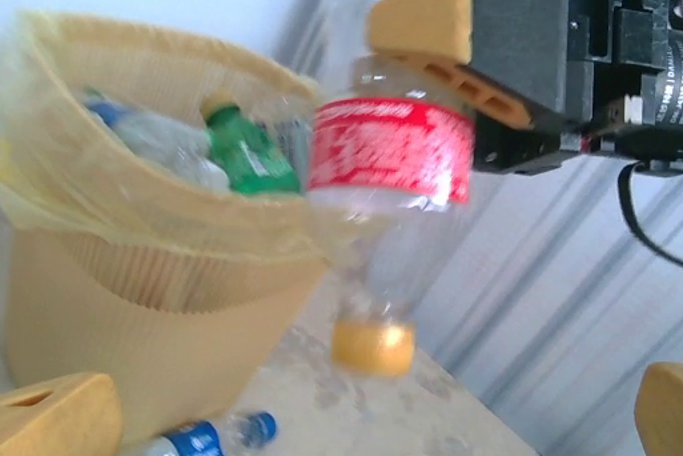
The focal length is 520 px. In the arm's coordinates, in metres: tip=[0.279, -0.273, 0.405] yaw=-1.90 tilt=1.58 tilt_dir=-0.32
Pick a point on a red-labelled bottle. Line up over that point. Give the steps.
Red-labelled bottle: at (388, 151)
Spot straight below the gripper: below the picture
Gap right in the picture ≈ -0.001 m
Gap up in the picture ≈ 0.095 m
Picture right, in the arm's axes = (cos(yaw), sin(yaw)) = (cos(-1.90), sin(-1.90)) = (-0.323, -0.946)
Picture up, in the arm's axes = (-sin(yaw), cos(yaw)) = (0.946, -0.323)
Move = gap right * picture right + gap up * picture up = -0.001 * (-0.323, -0.946) + 0.095 * (0.946, -0.323) = (0.090, -0.030) m
Target = tip + move = (0.279, -0.273) + (0.090, -0.030) = (0.369, -0.303) m
Distance to move = sqrt(0.090^2 + (-0.030)^2) = 0.095 m
Lined up before moving (within 0.02 m)? 0.095 >= 0.02, so no
